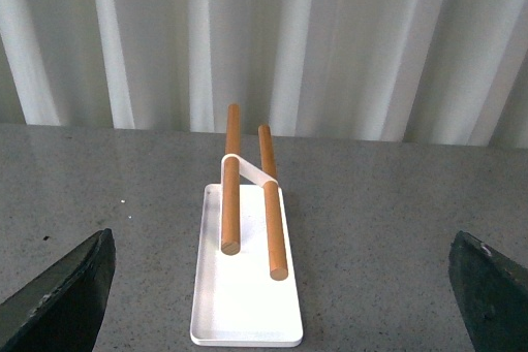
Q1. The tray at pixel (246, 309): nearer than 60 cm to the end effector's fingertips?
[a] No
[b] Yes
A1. [b]

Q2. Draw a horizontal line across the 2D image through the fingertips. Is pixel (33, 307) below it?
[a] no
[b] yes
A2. [b]

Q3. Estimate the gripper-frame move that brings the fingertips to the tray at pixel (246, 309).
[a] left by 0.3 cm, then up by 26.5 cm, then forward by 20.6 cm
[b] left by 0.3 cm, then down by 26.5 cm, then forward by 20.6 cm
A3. [b]

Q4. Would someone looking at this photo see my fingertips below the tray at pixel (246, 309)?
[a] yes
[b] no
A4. [b]

